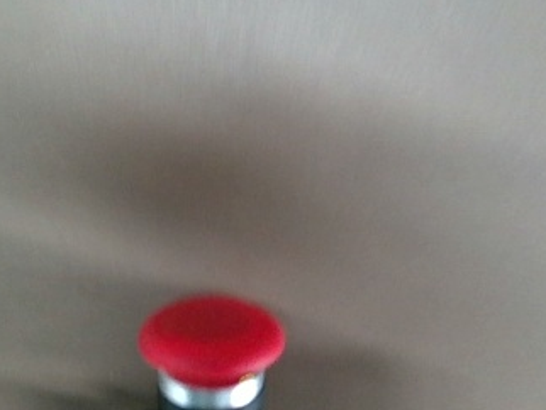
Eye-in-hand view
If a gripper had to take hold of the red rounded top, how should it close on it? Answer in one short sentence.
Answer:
It should close gently on opposite sides of the rounded rim so it doesn't slip.
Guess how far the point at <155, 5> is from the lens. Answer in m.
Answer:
0.172
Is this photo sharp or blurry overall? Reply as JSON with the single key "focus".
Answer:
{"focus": "blurry"}
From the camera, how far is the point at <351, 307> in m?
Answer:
0.192
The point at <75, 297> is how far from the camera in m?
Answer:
0.189
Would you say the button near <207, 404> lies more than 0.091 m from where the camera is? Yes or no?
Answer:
yes
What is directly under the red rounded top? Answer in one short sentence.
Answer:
A shiny silver band is directly under the red top.
